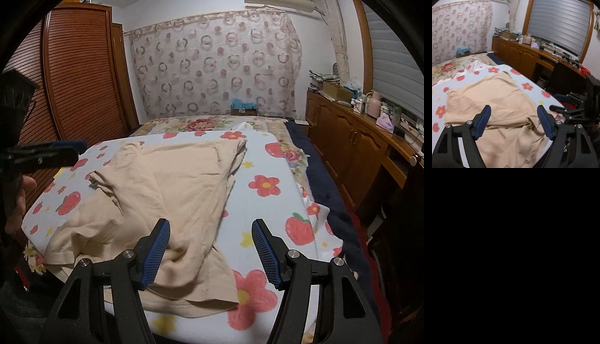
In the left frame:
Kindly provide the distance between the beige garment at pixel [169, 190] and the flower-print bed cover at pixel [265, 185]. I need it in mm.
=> 168
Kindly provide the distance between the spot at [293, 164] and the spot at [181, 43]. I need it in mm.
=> 1988
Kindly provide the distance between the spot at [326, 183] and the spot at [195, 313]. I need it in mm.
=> 757
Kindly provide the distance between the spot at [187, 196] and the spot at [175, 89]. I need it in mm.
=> 2124
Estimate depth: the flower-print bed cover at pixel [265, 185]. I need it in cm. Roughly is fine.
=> 28
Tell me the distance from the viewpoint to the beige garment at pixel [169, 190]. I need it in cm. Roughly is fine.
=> 27
